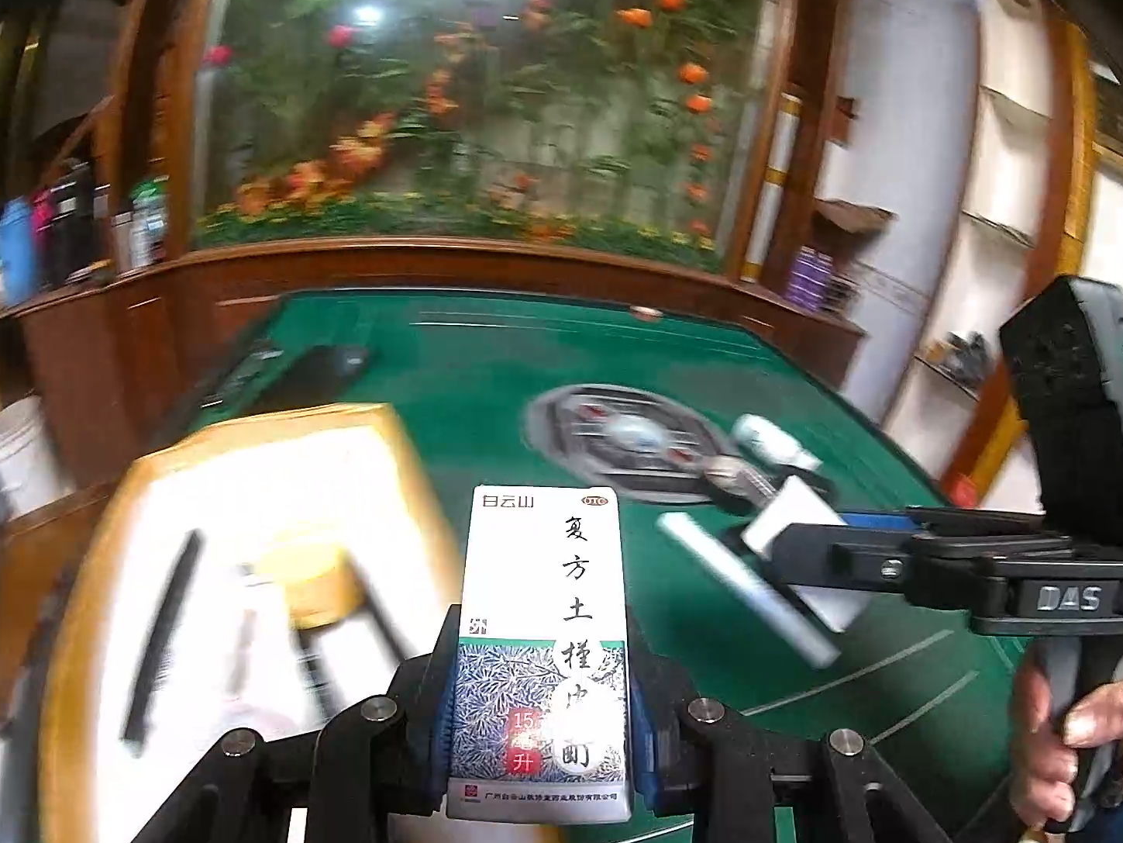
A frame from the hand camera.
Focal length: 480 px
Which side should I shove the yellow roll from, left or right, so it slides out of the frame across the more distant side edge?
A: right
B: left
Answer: B
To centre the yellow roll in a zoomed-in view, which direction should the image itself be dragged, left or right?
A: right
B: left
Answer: A
